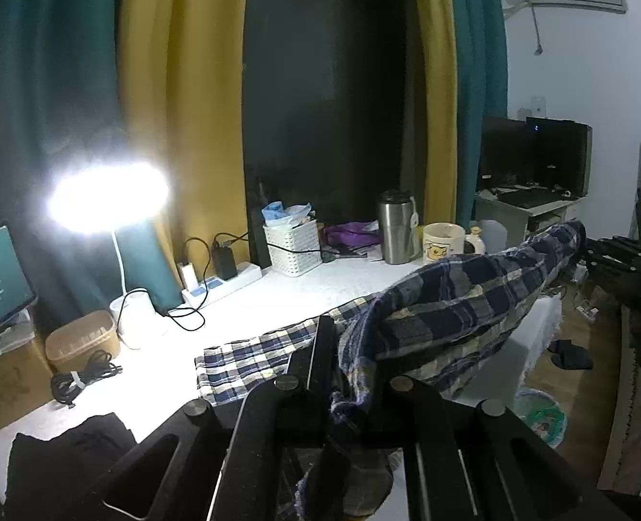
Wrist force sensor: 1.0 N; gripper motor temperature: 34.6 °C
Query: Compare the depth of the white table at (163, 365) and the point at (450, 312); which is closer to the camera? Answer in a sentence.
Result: Between the white table at (163, 365) and the point at (450, 312), the one more in the foreground is the point at (450, 312).
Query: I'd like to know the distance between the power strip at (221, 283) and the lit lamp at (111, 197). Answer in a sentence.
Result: The actual distance between the power strip at (221, 283) and the lit lamp at (111, 197) is close to 31.6 centimeters.
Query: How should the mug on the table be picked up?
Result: Grip it gently by the handle or around its sides and keep it upright in case there is liquid inside.
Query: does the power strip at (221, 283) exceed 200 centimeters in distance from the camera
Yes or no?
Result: No
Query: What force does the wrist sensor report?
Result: The wrist force sensor reports 1.0 N.
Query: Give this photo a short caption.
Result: Gripper holding plaid cloth over a table
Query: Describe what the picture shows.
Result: A black gripper holds up part of a checked cloth above a white table, with a lit lamp, a mug, a basket and other items near the curtains behind it.
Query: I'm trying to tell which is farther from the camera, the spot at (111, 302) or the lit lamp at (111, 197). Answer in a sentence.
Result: Checking the spot at (111, 302) against the lit lamp at (111, 197), the farther from the camera turns out to be the spot at (111, 302).
